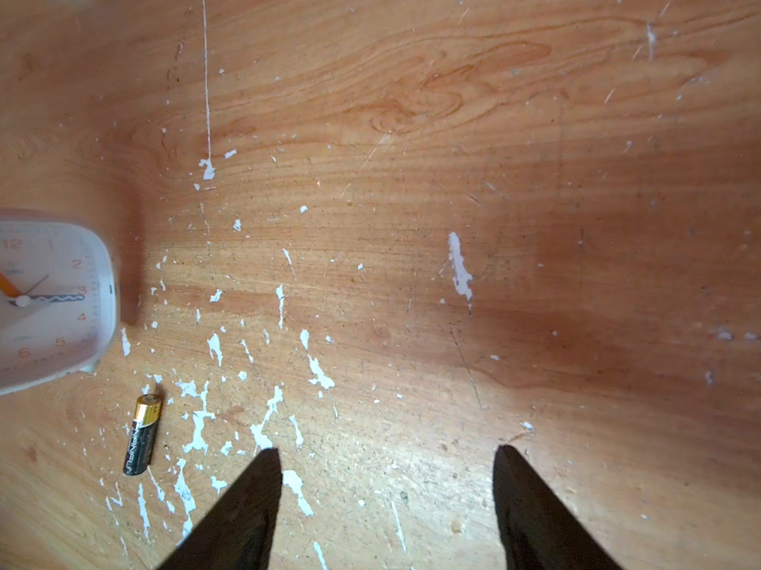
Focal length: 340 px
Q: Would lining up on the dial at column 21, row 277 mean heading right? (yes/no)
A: No
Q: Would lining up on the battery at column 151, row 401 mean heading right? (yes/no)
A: No
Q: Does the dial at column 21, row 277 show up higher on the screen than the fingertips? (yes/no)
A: Yes
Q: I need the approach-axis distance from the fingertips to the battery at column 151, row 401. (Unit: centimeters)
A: 10.5 centimeters
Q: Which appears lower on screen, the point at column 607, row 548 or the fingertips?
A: The point at column 607, row 548
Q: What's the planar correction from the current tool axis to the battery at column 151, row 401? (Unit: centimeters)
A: 16.4 centimeters left; 8.6 centimeters down
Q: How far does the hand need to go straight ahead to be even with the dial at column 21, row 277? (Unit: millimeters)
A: 113 millimeters
